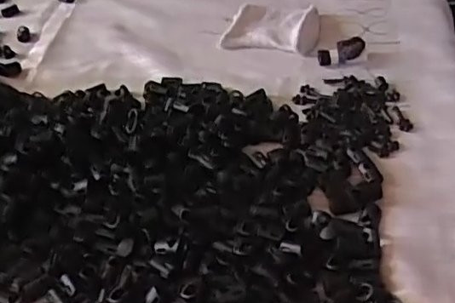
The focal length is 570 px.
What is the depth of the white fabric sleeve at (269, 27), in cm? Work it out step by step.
Edge pixels: (225, 30), (319, 38)
Actual span ~ 9.3 cm
Span in pixels = sqrt((319 - 225)**2 + (38 - 30)**2) = 94 px
Distance = focal length * actual span / span in pixels = 570 * 9.3 / 94 = 56.4 cm
